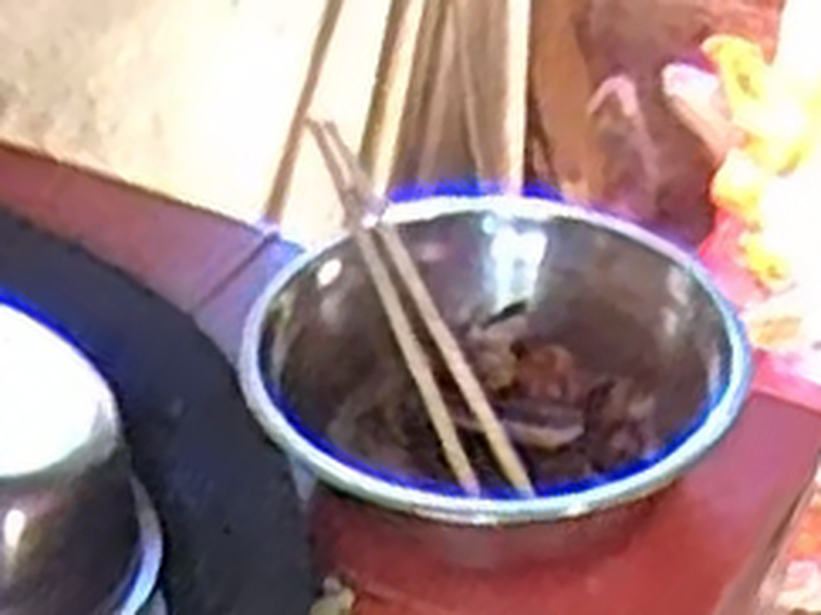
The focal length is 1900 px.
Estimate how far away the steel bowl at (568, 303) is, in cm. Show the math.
Edge pixels: (238, 379), (752, 379)
Physical size ≈ 21.9 cm
Size in the image = 752 - 238 = 514 px
Distance from the camera = focal length × physical size / size in the image = 1900 × 21.9 / 514 = 81.0 cm
